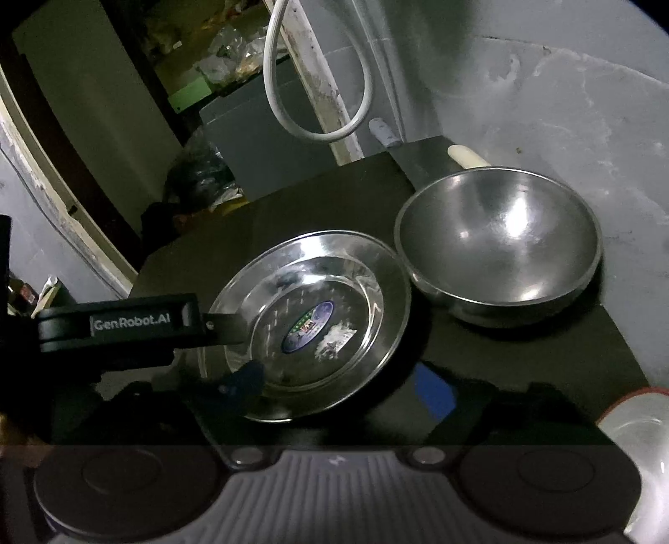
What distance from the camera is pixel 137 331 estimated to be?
0.402 ft

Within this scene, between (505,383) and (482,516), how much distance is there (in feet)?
0.430

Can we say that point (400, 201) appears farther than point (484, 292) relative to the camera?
Yes

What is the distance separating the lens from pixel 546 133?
0.474ft

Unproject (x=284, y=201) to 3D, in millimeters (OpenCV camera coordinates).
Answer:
(-67, -109, 368)

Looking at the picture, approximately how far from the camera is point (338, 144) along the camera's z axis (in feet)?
2.013

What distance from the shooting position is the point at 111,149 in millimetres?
1173

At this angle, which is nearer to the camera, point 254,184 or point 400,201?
point 400,201

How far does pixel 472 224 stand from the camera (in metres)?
0.190

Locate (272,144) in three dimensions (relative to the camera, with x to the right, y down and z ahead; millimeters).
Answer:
(-218, -474, 921)

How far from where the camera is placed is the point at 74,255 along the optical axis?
0.657 metres

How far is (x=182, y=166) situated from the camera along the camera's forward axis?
4.618ft

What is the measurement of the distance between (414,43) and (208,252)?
0.356 meters

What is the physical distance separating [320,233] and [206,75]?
1687 mm

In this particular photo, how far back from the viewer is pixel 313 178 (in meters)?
0.385

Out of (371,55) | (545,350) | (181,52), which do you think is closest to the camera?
(545,350)

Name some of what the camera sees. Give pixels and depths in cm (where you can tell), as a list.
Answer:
- plate (335, 285): 22.8 cm
- white bowl (640, 423)
- steel bowl (498, 247): 18.4 cm

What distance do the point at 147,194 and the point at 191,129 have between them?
45.8 centimetres
